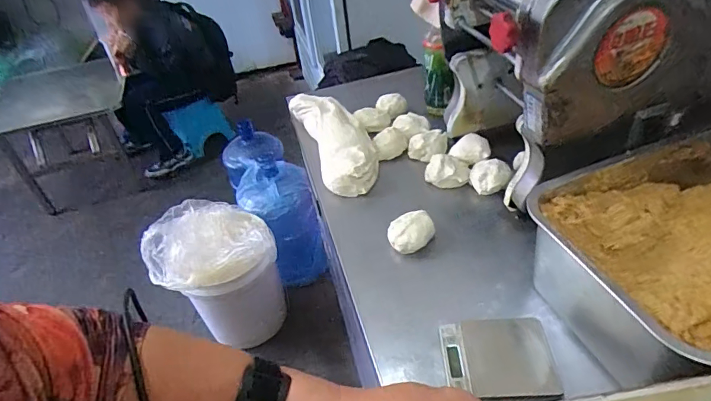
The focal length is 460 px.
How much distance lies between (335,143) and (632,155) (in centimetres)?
51.6

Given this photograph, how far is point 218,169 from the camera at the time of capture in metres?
2.130

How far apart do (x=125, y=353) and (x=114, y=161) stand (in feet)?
6.599

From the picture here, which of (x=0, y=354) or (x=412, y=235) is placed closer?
(x=0, y=354)

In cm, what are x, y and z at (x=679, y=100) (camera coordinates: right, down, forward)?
(46.0, -14.2, 65.8)

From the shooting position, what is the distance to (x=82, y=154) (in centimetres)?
210.6

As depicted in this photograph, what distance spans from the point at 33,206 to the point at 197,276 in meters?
1.424

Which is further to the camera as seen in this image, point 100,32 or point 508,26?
point 100,32

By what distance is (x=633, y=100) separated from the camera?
0.617 m

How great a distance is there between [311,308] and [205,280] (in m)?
0.539

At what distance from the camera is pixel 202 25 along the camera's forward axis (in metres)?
2.105

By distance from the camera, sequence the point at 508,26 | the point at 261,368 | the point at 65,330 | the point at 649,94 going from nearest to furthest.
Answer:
the point at 65,330 < the point at 261,368 < the point at 508,26 < the point at 649,94

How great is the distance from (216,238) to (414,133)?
680mm

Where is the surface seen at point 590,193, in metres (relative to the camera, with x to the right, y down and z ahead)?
(0.308, -0.010, 0.607)

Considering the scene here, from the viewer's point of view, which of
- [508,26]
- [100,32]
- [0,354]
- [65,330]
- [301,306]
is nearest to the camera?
[0,354]

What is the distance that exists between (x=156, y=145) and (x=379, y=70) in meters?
1.443

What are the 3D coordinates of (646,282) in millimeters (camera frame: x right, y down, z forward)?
(356, 100, 566)

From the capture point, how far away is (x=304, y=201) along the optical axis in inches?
60.47

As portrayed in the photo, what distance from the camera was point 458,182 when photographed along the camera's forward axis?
0.814 metres

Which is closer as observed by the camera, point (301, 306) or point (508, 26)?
point (508, 26)

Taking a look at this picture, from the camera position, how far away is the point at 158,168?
2278 mm

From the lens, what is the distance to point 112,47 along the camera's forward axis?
83.32 inches

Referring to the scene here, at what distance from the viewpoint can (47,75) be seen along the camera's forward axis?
226.3 cm
